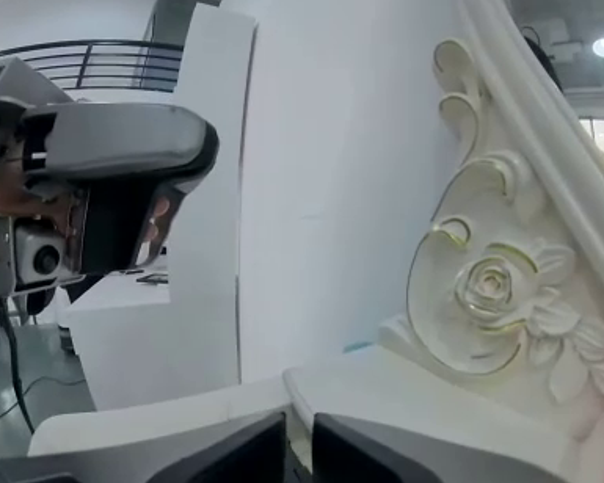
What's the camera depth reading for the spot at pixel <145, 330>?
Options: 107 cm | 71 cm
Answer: 71 cm
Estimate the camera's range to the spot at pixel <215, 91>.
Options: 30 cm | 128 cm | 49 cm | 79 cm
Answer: 79 cm
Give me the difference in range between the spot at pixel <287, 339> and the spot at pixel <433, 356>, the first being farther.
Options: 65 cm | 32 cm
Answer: 32 cm
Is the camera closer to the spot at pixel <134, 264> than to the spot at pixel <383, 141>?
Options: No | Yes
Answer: Yes
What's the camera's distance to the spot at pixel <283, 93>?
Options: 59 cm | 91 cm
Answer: 59 cm
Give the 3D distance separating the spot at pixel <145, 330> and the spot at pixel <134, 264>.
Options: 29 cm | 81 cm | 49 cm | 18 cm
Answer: 81 cm
